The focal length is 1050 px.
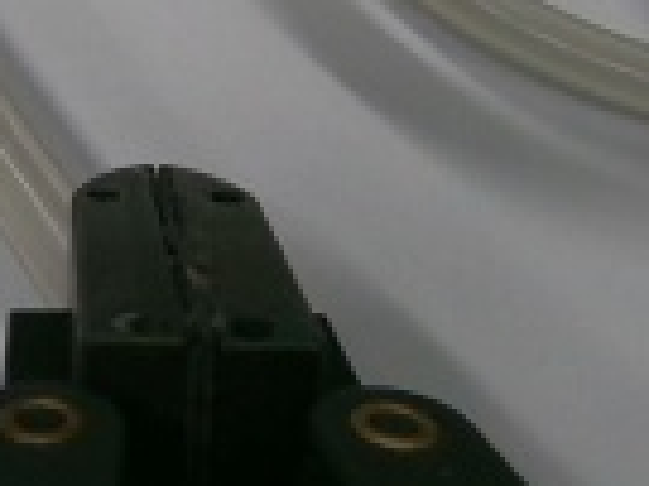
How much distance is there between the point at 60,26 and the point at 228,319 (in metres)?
0.081

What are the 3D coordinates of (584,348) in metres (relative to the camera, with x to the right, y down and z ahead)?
(0.030, 0.012, 0.139)

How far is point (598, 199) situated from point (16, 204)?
7.4cm

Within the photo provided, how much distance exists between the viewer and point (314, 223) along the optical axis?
5.50 inches

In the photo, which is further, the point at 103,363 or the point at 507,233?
the point at 507,233

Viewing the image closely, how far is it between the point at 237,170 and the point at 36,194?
0.028 meters

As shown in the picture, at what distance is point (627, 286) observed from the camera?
0.467 feet

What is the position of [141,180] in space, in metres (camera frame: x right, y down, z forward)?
(-0.019, -0.006, 0.108)

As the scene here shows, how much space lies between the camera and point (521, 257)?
0.466ft

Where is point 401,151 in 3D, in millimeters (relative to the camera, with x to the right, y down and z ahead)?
(9, -12, 145)

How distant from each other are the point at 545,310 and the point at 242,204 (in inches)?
2.11

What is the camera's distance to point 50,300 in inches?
4.63

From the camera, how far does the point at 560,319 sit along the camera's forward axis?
14.0 centimetres

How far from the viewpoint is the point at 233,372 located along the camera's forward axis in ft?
0.254

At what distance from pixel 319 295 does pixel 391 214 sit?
0.015m

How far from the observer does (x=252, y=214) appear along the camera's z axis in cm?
9.7

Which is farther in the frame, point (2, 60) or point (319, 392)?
point (2, 60)

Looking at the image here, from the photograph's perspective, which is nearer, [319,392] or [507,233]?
[319,392]

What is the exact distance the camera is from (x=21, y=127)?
136 mm

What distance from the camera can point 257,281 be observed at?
0.282 ft
